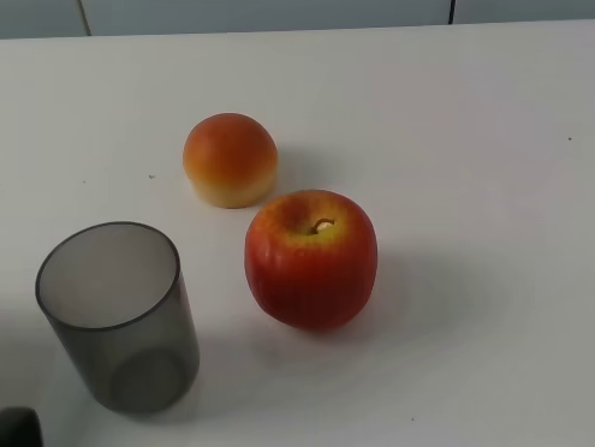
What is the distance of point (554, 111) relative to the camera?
57.3 cm

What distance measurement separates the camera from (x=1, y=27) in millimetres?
802

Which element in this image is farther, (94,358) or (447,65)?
(447,65)

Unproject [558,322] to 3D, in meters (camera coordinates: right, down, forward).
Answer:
(0.157, 0.060, 0.437)

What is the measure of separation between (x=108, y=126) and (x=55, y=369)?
0.23m

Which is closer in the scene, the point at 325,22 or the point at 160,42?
the point at 160,42

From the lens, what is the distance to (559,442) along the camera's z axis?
0.38 m

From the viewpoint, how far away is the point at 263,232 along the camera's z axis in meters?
0.41

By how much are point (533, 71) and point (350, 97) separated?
15.5 centimetres

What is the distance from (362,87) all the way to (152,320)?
335 mm

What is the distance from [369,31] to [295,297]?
0.35 meters

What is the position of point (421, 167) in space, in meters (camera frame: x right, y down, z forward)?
(0.092, -0.041, 0.538)

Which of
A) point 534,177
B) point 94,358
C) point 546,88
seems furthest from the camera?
point 546,88

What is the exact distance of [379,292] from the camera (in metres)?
0.46

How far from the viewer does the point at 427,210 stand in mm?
507

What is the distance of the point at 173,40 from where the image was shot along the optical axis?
0.67 meters

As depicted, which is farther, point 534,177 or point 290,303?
point 534,177

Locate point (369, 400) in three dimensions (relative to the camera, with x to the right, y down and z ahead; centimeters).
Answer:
(4.1, 10.0, 40.6)

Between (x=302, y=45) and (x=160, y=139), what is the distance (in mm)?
168

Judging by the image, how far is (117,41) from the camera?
673 millimetres

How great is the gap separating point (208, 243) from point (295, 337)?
99 millimetres

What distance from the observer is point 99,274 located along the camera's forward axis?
38.8 centimetres

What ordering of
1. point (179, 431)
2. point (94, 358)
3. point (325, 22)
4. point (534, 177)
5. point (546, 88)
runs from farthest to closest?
point (325, 22) → point (546, 88) → point (534, 177) → point (179, 431) → point (94, 358)
